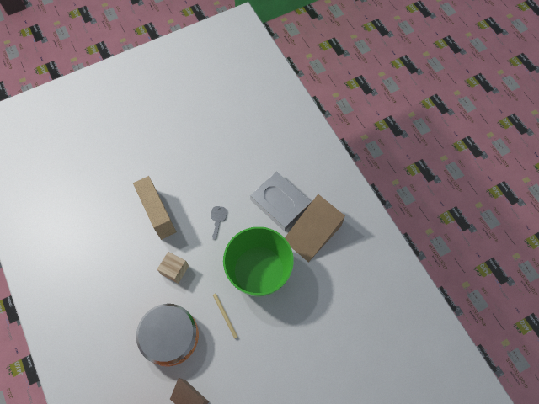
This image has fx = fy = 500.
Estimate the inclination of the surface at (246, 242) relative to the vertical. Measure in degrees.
approx. 13°
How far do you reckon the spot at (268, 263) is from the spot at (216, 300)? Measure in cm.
approx. 9.6 centimetres
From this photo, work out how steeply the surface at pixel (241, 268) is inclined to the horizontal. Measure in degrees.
approx. 0°
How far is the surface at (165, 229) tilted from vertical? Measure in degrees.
approx. 0°
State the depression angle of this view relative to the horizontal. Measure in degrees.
approx. 67°
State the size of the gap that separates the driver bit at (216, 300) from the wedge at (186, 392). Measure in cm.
approx. 8.7 centimetres
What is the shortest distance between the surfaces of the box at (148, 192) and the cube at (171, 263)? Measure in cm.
approx. 3.4 centimetres
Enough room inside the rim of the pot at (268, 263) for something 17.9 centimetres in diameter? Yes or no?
no
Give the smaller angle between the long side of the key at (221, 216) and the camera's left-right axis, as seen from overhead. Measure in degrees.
approx. 81°
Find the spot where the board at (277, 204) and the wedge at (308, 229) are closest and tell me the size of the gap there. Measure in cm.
approx. 0.5 centimetres
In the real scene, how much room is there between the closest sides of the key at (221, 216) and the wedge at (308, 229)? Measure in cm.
approx. 9.9 centimetres
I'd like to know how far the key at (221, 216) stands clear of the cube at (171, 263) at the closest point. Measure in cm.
approx. 5.5 centimetres
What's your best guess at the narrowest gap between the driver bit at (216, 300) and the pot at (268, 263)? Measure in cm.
approx. 3.3 centimetres
